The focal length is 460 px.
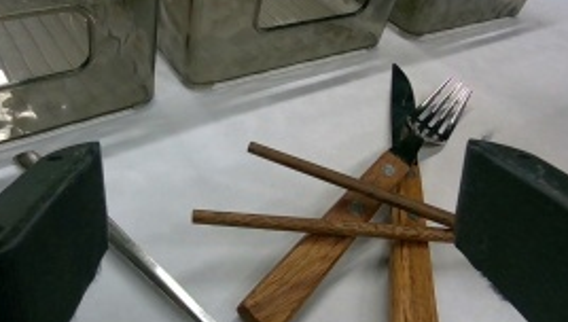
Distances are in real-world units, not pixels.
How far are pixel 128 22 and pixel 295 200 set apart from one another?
0.349 feet

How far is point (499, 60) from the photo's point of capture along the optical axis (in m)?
0.350

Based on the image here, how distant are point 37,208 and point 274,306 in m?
0.105

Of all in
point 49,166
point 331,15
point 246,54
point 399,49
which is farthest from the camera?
point 399,49

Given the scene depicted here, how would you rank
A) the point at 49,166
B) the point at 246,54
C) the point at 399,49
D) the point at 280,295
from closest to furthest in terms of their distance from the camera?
the point at 49,166
the point at 280,295
the point at 246,54
the point at 399,49

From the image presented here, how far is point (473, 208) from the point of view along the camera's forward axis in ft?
0.304

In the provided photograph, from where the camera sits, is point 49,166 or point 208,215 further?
point 208,215

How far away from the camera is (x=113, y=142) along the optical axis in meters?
0.208

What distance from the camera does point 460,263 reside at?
202 millimetres

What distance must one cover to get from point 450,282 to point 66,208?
16.3cm

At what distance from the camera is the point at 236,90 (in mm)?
256

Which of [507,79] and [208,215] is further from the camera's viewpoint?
[507,79]

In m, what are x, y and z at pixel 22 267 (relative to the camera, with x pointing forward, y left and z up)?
(0.060, 0.036, -0.015)

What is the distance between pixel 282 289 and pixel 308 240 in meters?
0.022

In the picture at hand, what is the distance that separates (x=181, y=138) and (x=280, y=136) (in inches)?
1.99

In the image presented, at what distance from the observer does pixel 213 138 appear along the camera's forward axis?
0.224 meters

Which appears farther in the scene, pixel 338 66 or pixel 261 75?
pixel 338 66

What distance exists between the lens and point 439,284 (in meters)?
0.192

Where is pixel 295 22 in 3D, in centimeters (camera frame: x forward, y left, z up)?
(26.1, -0.6, 8.0)

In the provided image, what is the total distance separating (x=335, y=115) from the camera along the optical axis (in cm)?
25.8

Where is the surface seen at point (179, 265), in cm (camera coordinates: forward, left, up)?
(17.1, 3.9, -3.9)

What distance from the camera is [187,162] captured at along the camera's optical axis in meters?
0.209

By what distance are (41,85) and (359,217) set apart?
0.460ft
